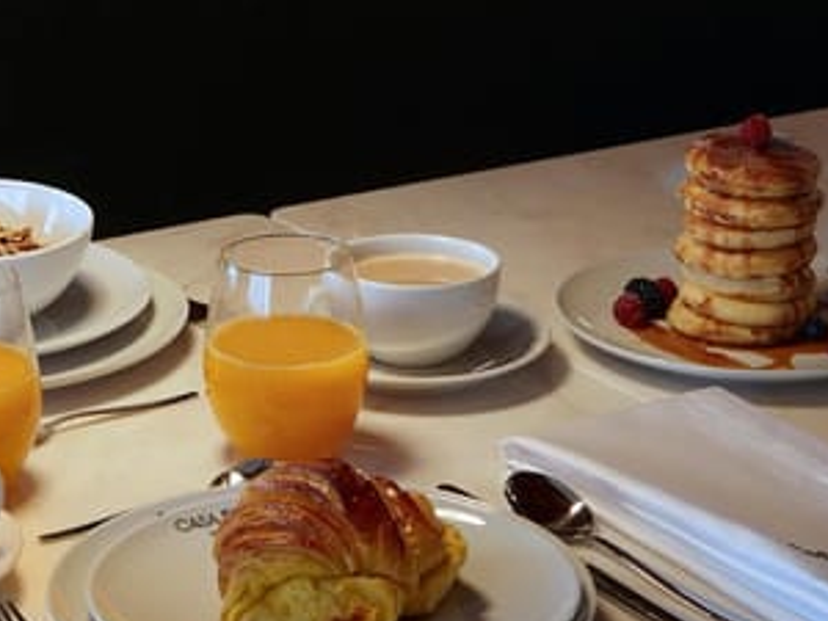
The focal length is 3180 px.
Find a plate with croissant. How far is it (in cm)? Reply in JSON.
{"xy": [327, 589], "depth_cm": 151.1}
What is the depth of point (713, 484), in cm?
169.6
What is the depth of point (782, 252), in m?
1.918
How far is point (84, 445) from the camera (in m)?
1.810
